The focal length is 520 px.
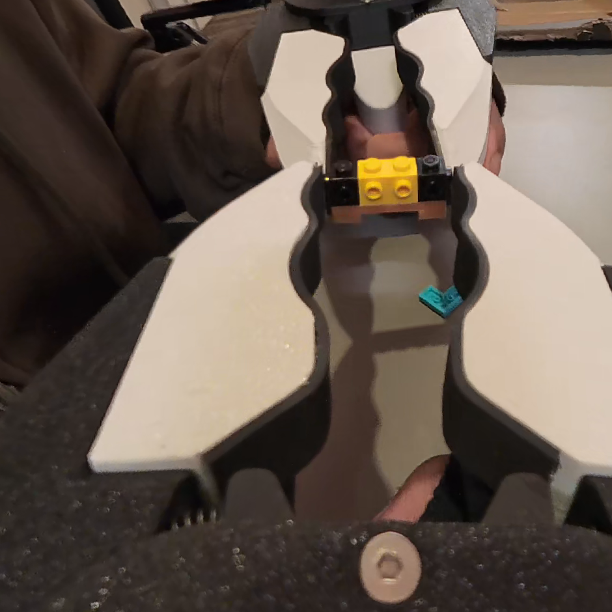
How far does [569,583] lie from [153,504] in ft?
0.14

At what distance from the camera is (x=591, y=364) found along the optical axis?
7.3 centimetres

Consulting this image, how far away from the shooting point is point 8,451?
7.4cm

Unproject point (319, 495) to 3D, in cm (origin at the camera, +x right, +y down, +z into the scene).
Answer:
(0.8, 6.3, 20.0)

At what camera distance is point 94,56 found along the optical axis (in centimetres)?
35.5

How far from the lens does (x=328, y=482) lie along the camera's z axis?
0.661 feet

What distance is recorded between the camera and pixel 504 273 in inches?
3.48

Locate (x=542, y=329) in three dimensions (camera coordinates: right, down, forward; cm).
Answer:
(3.7, 0.3, 7.9)

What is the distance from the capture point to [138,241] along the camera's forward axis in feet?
1.10

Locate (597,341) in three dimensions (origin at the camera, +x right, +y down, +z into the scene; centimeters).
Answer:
(4.5, 0.5, 7.6)

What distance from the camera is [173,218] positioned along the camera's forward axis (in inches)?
15.49

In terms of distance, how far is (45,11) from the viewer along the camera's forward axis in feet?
1.07

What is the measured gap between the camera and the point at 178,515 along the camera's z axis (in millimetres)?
69
